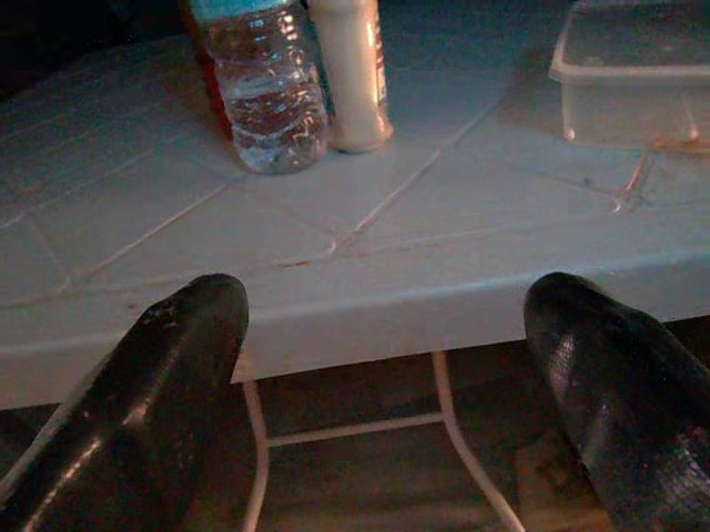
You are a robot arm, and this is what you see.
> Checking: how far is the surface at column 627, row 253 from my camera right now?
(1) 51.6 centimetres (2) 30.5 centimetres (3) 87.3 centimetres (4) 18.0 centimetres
(4)
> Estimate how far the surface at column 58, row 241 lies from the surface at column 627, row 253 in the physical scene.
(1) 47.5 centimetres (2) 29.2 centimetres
(2)
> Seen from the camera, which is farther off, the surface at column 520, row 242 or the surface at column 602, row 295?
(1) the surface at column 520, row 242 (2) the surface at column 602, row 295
(1)
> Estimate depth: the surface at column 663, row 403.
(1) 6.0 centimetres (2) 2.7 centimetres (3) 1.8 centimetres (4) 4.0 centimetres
(1)
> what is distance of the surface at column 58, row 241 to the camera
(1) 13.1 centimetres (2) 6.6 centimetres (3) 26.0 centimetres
(3)
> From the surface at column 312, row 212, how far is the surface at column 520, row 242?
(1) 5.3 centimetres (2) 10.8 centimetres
(2)
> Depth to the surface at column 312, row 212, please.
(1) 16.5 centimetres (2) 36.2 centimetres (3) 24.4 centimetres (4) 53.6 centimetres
(3)
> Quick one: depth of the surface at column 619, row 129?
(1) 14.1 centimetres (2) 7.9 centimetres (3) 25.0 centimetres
(3)
